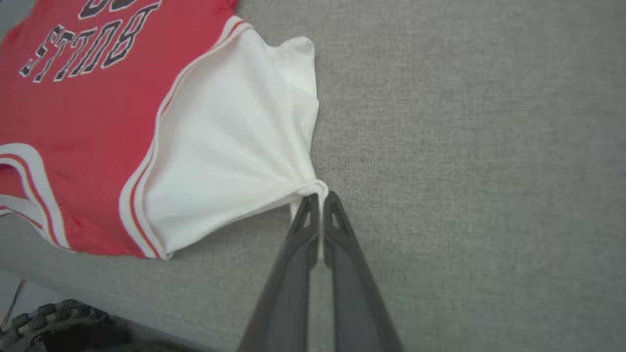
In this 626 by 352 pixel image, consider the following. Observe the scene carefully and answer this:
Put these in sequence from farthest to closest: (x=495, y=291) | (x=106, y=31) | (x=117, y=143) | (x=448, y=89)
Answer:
(x=106, y=31), (x=117, y=143), (x=448, y=89), (x=495, y=291)

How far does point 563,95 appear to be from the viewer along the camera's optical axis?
123 mm

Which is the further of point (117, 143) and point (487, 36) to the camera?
point (117, 143)

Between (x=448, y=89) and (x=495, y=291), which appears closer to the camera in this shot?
(x=495, y=291)

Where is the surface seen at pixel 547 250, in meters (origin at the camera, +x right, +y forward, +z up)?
(0.116, 0.114, -0.037)

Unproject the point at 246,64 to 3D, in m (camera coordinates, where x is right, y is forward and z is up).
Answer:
(-0.042, 0.154, 0.071)

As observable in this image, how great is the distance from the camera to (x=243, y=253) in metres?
0.147

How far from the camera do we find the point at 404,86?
5.60 inches

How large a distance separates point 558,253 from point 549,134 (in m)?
0.061

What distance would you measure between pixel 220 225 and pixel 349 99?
0.110 meters

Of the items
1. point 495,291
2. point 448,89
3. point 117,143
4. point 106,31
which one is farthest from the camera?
point 106,31

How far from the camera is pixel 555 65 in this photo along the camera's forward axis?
125mm

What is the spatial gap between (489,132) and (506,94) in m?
0.025

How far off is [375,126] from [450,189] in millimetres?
54

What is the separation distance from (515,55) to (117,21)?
29.1cm

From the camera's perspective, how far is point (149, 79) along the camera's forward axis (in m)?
0.170

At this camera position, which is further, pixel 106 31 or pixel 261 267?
pixel 106 31

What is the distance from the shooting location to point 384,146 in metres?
0.139

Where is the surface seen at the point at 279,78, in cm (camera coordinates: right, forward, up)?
(-2.1, 15.0, 6.0)

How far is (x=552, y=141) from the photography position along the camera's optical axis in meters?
0.121

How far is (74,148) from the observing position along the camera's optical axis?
0.169m

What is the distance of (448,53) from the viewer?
0.139 m

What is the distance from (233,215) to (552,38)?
20.7 cm
